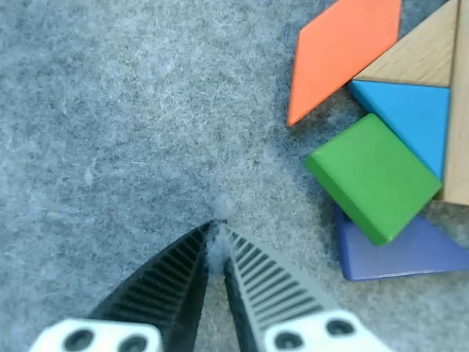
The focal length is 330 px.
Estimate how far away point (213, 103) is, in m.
0.13
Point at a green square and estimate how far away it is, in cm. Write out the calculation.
Position in the image: (379, 183)
Edges: (337, 135), (412, 218)
Span in the image = sqrt((412 - 337)^2 + (218 - 135)^2) = 112 px
Real span: about 3.6 cm
Distance from the camera = focal length * real span / span in the image = 330 * 3.6 / 112 = 10.6 cm
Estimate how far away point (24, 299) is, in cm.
13.8
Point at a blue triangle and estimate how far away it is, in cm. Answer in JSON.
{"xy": [414, 110], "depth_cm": 11.9}
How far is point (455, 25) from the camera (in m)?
0.12
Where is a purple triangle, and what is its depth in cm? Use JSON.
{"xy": [422, 249], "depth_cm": 11.5}
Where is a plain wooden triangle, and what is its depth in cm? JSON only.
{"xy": [419, 59], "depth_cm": 12.3}
